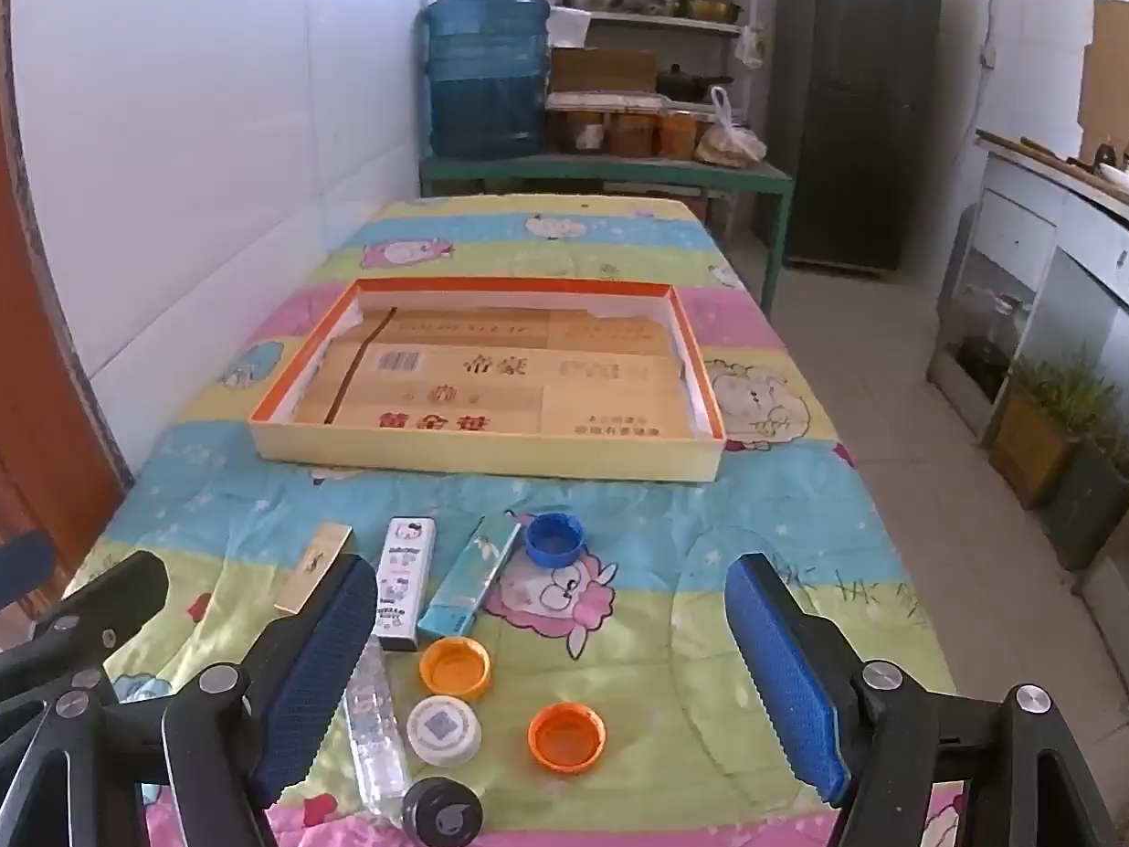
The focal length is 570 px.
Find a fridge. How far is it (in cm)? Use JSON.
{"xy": [857, 19], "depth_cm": 146.7}
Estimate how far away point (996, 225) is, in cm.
105.6
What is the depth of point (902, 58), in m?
1.526
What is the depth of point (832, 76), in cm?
161.7
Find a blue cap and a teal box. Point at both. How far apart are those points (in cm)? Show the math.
Blue cap: at (553, 538), depth ≈ 29.7 cm
Teal box: at (481, 559), depth ≈ 27.6 cm
Difference across the image ≈ 3.6 cm
Depth difference = 29.7 − 27.6 = 2.1 cm
Distance = √(difference across the image² + depth difference²) = √(3.6² + 2.1²) = 4.2 cm
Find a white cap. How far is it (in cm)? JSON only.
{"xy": [446, 736], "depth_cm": 19.7}
